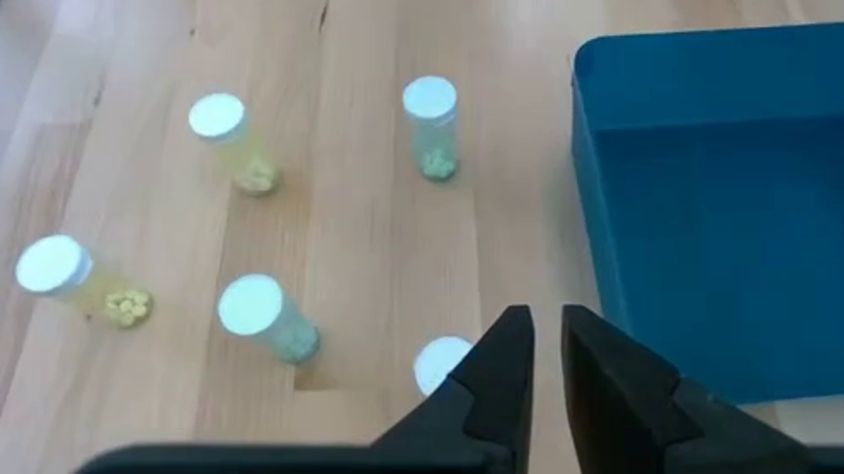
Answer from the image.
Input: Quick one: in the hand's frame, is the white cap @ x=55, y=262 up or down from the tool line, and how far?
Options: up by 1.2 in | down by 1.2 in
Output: down by 1.2 in
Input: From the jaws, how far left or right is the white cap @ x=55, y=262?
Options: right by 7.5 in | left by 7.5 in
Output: left by 7.5 in
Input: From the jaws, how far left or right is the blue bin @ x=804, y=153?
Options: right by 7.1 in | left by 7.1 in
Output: right by 7.1 in
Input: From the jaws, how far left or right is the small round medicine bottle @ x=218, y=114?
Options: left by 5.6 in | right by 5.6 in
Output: left by 5.6 in
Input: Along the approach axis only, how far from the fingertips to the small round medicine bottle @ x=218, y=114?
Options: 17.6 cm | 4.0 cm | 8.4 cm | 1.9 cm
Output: 17.6 cm
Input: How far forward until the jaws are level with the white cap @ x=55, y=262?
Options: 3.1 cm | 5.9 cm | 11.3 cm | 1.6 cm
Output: 11.3 cm
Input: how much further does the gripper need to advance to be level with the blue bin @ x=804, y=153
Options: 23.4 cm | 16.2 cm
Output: 23.4 cm
